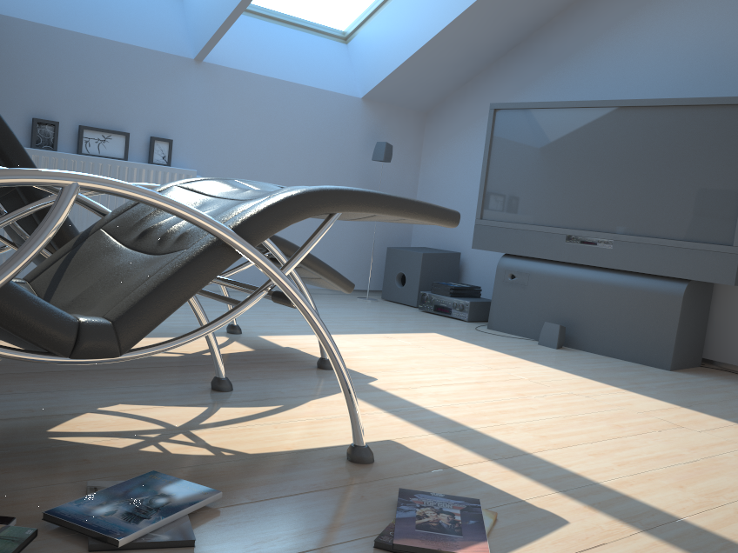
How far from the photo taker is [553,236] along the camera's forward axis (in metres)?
4.68

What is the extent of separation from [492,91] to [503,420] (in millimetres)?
3661

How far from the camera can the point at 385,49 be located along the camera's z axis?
18.6ft

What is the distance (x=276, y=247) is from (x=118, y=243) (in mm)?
903

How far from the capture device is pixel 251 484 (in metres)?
1.78

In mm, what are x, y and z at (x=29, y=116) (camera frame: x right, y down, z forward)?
(-1932, -913, 4390)

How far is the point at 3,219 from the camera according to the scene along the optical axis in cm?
231

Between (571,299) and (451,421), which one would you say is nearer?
(451,421)

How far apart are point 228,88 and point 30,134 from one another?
133cm

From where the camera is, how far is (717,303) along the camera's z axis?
14.4ft

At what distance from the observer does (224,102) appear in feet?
16.9

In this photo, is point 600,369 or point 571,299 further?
point 571,299

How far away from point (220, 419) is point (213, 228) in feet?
2.66

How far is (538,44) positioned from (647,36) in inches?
33.6

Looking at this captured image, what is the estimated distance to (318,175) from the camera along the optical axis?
571cm

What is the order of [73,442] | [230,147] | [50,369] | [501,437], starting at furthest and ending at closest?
1. [230,147]
2. [50,369]
3. [501,437]
4. [73,442]

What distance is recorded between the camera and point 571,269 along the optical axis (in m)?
4.58

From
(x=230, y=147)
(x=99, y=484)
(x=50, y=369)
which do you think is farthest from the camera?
(x=230, y=147)

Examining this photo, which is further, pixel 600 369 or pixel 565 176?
pixel 565 176

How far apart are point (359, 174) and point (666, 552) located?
456cm

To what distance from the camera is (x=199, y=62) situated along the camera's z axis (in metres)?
5.00

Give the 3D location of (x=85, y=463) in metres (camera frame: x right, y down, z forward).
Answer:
(-0.67, 0.44, 1.80)

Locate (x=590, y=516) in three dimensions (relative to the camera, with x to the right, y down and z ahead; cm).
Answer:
(53, 57, 183)
